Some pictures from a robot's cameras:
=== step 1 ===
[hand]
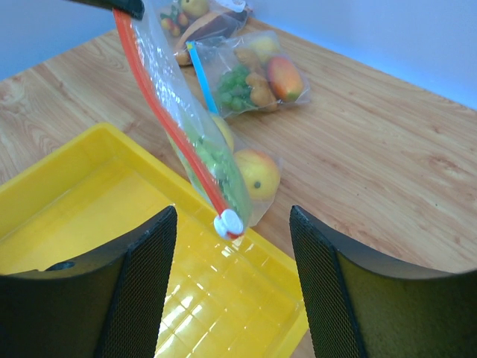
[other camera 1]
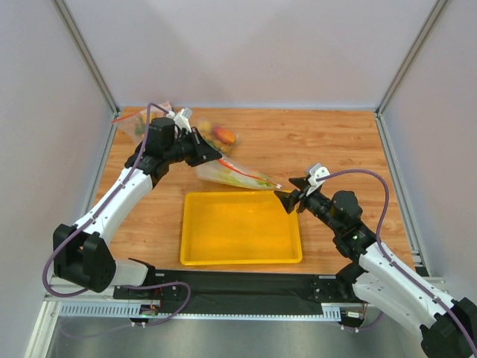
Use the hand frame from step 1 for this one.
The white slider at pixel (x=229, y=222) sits 17.4 cm from the camera.
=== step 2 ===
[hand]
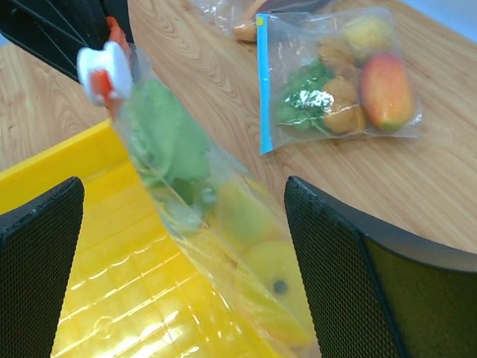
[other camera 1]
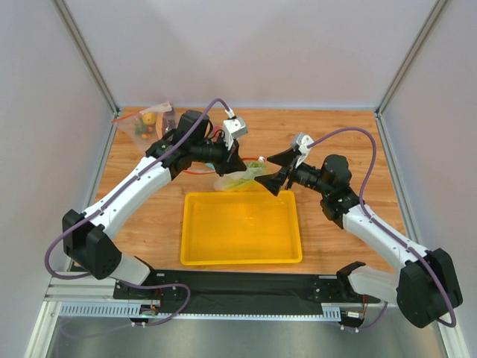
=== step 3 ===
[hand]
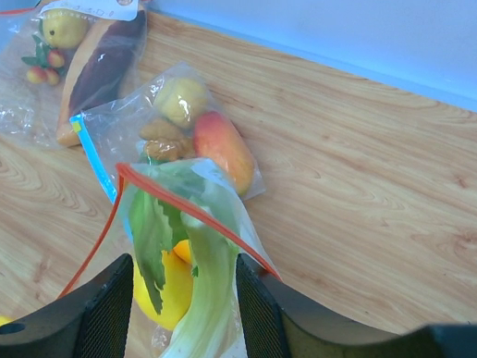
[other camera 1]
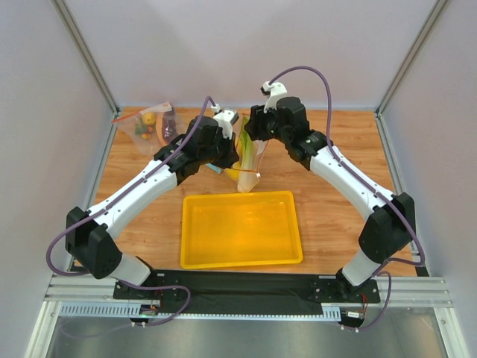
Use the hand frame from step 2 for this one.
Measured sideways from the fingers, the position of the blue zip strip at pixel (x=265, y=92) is 9.8 cm to the right.
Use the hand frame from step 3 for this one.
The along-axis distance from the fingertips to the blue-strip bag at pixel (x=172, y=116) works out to 28.6 cm.
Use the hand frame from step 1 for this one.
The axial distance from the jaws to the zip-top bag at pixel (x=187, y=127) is 8.0 cm.
